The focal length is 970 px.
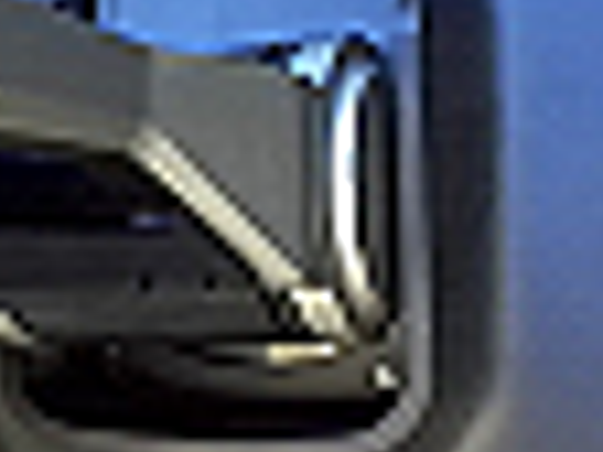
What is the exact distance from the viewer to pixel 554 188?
381mm

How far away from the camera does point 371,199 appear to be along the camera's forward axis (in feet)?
1.158

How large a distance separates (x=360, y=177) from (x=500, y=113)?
80mm

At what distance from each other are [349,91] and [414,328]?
9.3 centimetres

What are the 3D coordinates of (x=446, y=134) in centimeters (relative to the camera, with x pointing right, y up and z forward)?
(5.9, 3.7, 39.2)

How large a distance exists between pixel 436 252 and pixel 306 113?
86 mm

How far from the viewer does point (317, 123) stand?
0.335 meters

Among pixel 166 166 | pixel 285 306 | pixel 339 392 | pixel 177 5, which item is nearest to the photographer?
pixel 166 166

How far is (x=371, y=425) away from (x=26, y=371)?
0.182m

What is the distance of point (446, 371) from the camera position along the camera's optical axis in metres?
0.381

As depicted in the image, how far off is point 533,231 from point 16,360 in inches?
9.96

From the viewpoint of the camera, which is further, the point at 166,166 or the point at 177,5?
the point at 177,5

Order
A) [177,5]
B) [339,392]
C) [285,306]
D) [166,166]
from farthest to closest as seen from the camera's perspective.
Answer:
[177,5] > [339,392] > [285,306] > [166,166]

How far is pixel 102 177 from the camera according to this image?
28.6 cm

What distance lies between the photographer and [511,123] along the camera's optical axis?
0.390 metres

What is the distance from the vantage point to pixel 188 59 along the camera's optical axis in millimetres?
289

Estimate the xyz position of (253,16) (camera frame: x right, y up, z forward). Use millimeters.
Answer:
(-24, 104, 490)

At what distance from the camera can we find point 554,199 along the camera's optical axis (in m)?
0.381

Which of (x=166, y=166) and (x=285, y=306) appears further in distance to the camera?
(x=285, y=306)

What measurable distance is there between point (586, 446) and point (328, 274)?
12.5cm

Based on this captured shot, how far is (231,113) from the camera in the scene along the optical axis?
0.303 m

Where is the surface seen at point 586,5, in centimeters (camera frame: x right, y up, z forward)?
(11.5, 8.9, 39.0)
